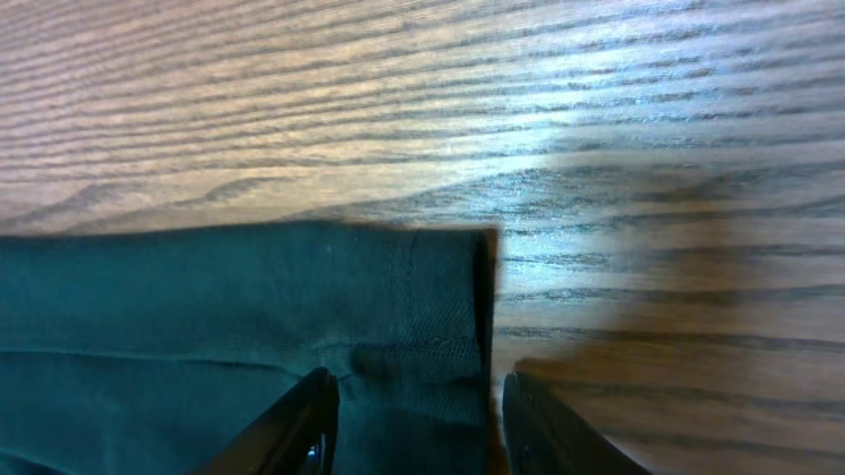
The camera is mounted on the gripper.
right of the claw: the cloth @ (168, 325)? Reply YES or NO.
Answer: NO.
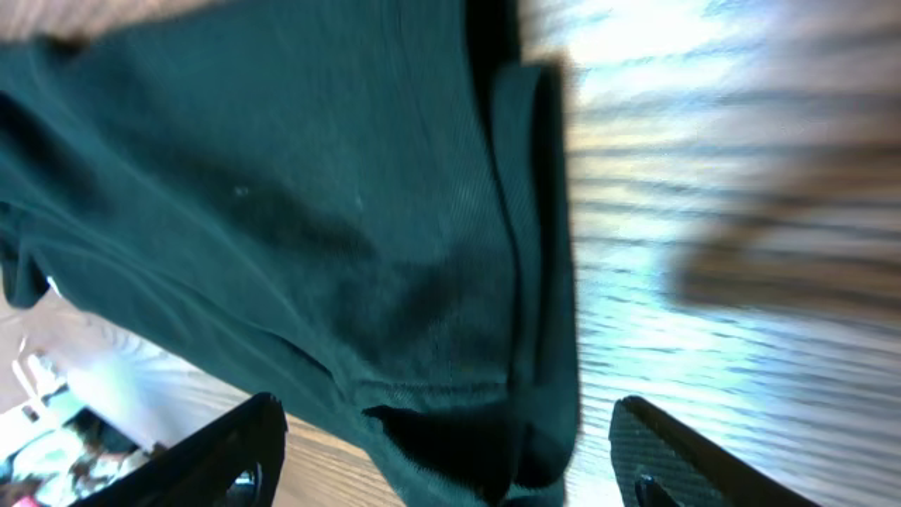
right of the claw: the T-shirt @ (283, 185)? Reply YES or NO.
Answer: NO.
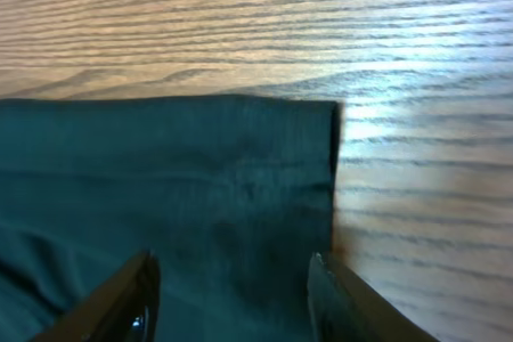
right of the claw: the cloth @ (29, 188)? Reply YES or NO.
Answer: NO.
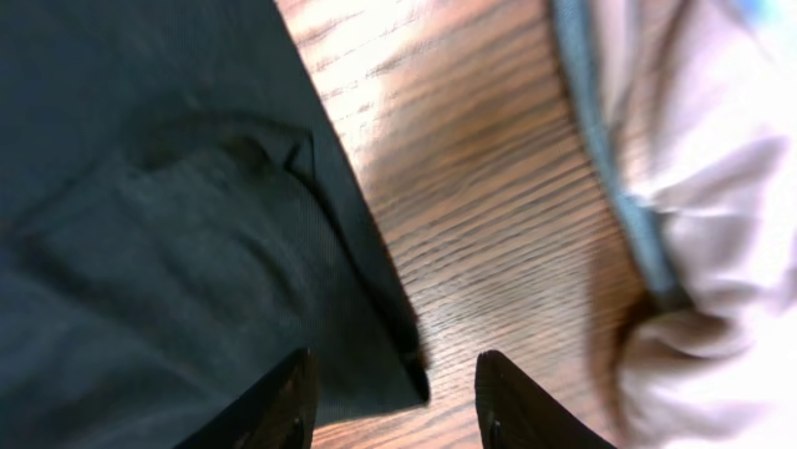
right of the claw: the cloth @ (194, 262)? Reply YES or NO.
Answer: NO.
